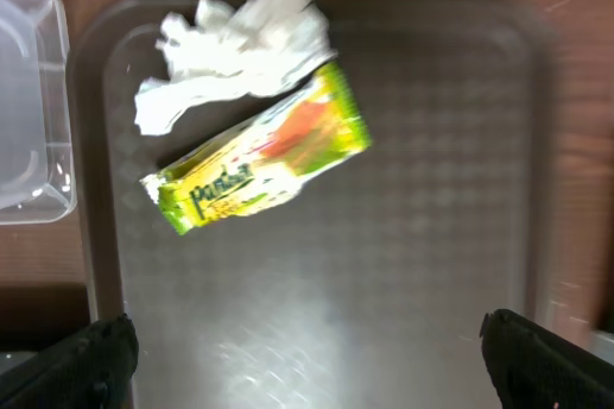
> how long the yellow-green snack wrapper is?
5.5 inches
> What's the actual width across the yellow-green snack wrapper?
2.2 inches
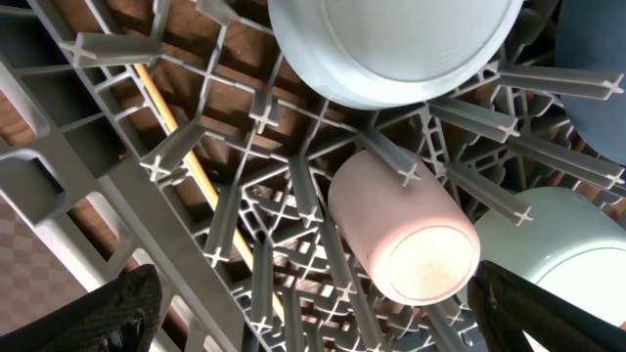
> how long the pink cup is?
3.9 inches
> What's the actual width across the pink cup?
2.3 inches
